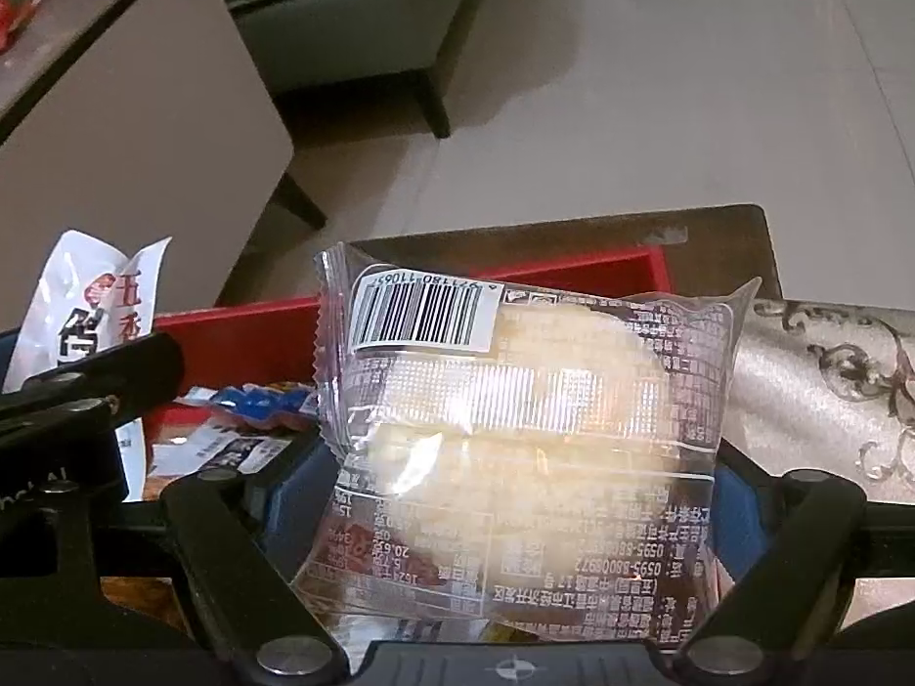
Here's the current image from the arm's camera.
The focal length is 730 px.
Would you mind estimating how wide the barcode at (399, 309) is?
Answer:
13mm.
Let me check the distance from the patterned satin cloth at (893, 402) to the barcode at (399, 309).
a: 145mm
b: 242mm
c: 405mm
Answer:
b
